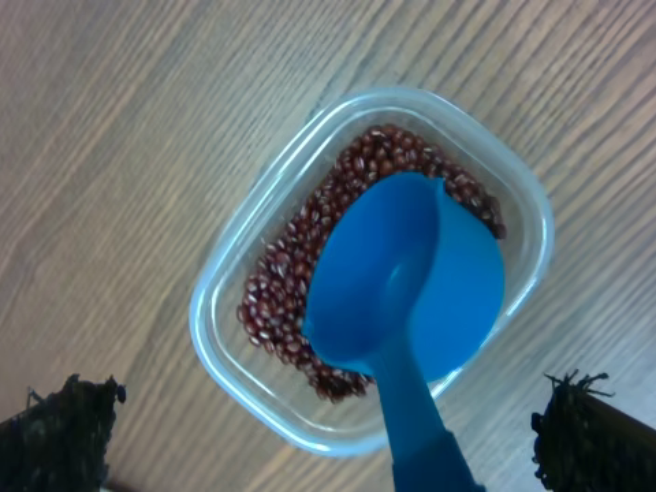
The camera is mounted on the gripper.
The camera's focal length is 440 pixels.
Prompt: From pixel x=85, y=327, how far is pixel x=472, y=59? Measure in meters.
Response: 0.290 meters

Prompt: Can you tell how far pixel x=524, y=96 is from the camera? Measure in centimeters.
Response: 23.7 centimeters

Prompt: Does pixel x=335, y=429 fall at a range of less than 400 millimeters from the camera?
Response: yep

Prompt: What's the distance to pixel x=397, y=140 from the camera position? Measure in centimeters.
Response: 21.0 centimeters

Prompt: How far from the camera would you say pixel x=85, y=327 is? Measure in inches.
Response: 11.5 inches

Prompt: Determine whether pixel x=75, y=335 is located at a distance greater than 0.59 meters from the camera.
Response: nope

